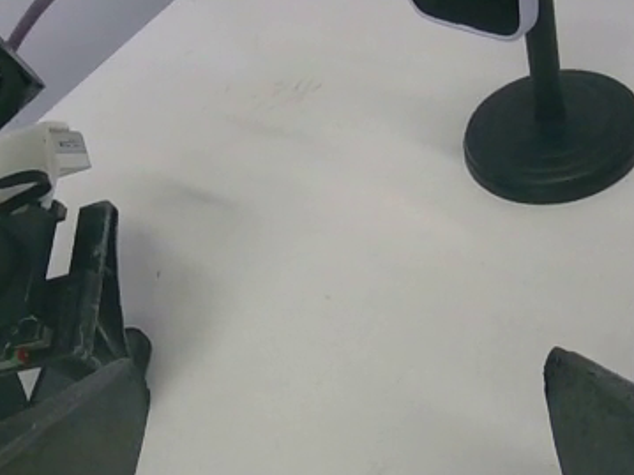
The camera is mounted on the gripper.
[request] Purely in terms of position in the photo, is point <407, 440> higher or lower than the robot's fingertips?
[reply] lower
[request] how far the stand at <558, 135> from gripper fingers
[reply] 324 millimetres
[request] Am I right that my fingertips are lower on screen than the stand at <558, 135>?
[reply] yes
